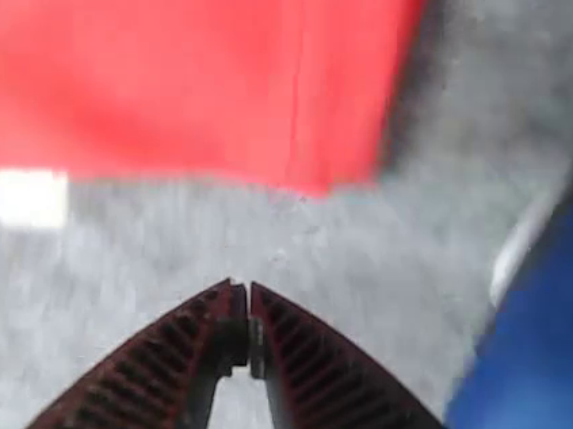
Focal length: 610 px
What depth does the camera see the spot at (274, 202) at?
6.2 in from the camera.
What's the depth to the spot at (179, 217)?
That's 6.4 in.
I'd like the distance from the camera to the spot at (495, 261).
6.4 in or so.
what's the gap in depth from the spot at (111, 422) to the spot at (524, 45)
Something like 1.6 in.
distance from camera to the spot at (7, 276)?
I'd estimate 7.0 in.
What's the z-distance of the spot at (388, 156) from the camera?
I'd say 5.8 in.
Tell me how far it is between the spot at (495, 261) and the spot at (274, 202).
The distance is about 2.4 in.
